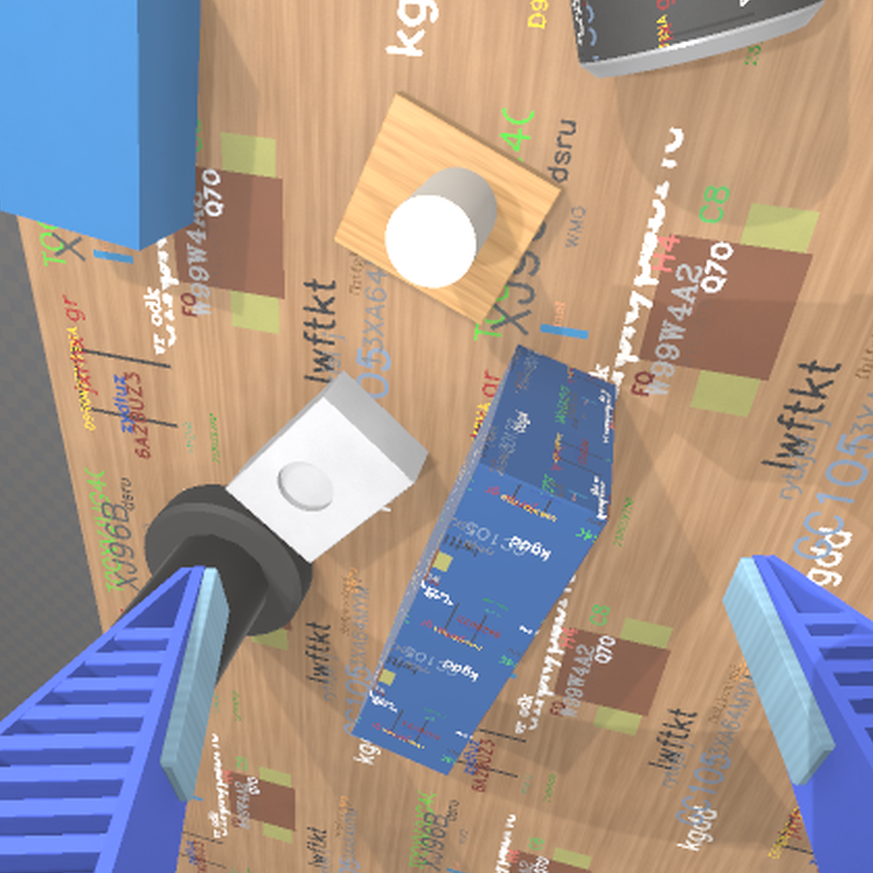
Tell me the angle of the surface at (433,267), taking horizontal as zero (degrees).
0

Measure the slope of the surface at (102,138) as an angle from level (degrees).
0

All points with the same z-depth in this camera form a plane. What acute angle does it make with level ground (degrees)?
33

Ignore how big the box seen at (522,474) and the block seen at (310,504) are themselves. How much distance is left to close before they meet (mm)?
17

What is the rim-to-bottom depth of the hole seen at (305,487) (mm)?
4

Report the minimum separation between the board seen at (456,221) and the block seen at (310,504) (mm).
56

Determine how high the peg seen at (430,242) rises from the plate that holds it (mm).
45

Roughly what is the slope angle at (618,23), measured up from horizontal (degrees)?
38

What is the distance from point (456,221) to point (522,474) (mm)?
83

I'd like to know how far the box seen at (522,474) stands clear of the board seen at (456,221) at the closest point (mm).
18

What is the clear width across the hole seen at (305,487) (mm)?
27

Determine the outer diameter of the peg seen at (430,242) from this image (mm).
30

